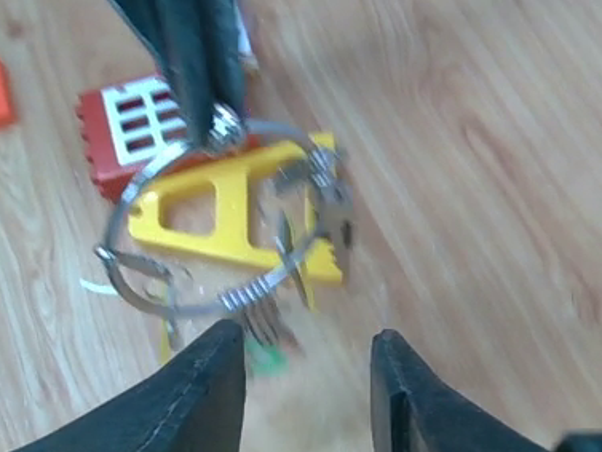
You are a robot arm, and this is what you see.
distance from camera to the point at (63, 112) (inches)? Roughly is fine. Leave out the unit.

18

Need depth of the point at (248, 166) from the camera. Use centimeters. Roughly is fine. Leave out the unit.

42

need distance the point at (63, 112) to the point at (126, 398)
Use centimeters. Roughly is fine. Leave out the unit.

39

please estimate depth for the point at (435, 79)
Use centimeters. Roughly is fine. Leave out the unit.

46

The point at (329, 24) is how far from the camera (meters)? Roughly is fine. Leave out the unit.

0.48

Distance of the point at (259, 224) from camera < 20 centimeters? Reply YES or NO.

NO

